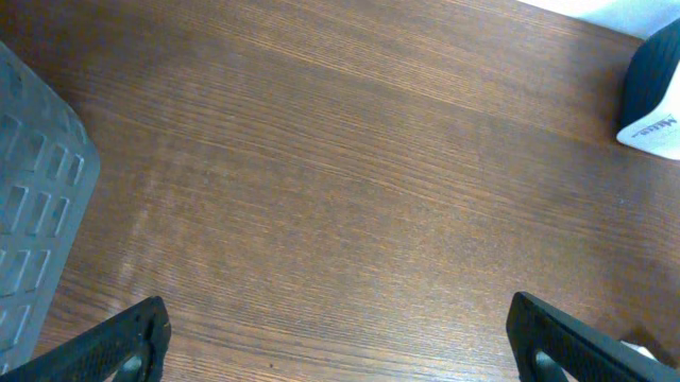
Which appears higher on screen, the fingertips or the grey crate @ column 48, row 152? The grey crate @ column 48, row 152
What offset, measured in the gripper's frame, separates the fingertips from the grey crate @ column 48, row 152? Left by 7.2 inches; up by 0.0 inches; forward by 5.1 inches
